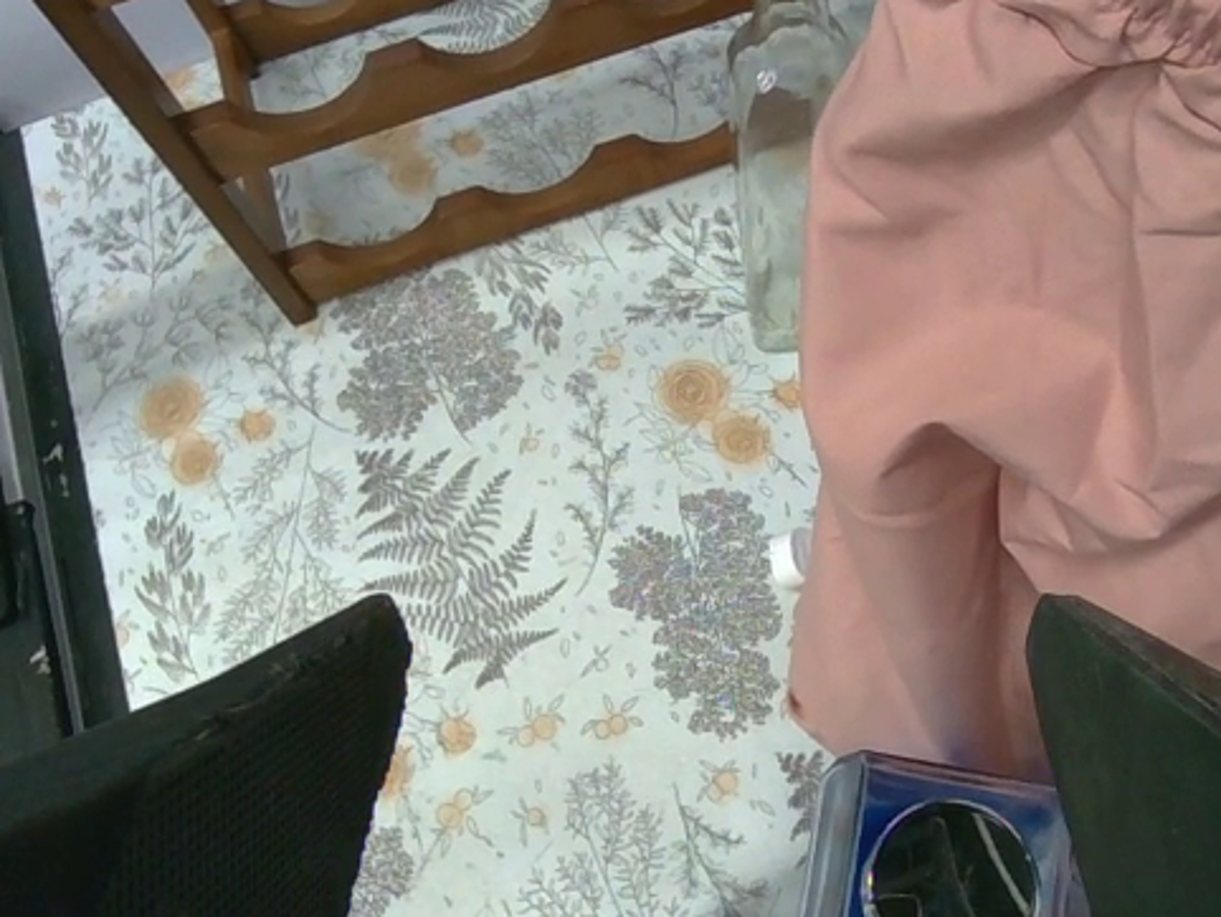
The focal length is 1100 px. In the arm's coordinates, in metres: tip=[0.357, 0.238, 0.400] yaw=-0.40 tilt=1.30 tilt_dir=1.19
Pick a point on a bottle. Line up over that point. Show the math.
Bottle: at (786, 51)
Going straight down, the gripper lands at: (782, 874)
Error right in the picture ≈ 0.012 m
Error up in the picture ≈ 0.285 m
Picture right, in the arm's axes = (cos(yaw), sin(yaw)) = (cos(-0.40), sin(-0.40)) = (0.921, -0.389)
Picture up, in the arm's axes = (-sin(yaw), cos(yaw)) = (0.389, 0.921)
Move = error right · picture right + error up · picture up = 0.012 · (0.921, -0.389) + 0.285 · (0.389, 0.921) = (0.122, 0.258) m
New position = tip + move = (0.357, 0.238) + (0.122, 0.258) = (0.479, 0.496) m
Distance to move = √(0.122² + 0.258²) = 0.285 m
Lined up already (within 0.02 m)? 0.285 ≥ 0.02, so no
